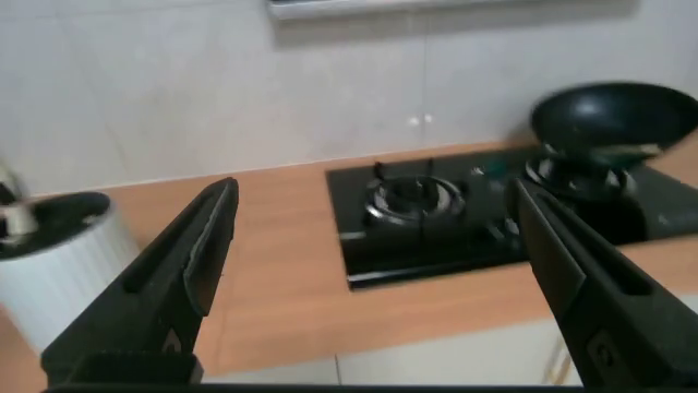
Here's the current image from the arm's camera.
<question>Distance of the dark pan near (x=611, y=115) from the lens? Measure in m. Reply in plain English.</question>
<answer>The dark pan near (x=611, y=115) sits about 0.852 metres away.</answer>
<question>What distance is the point at (x=425, y=107) from the camera at? Measure in m. Reply in plain English.</question>
<answer>Its depth is about 0.956 metres.</answer>
<question>So how far away from us is the point at (x=362, y=254) in this picture? Measure in m. Reply in plain English.</question>
<answer>Somewhere near 0.633 metres.</answer>
<question>So how far away from us is the point at (x=60, y=240) in this picture? Measure in m. Reply in plain English.</question>
<answer>It's roughly 0.377 metres from the lens.</answer>
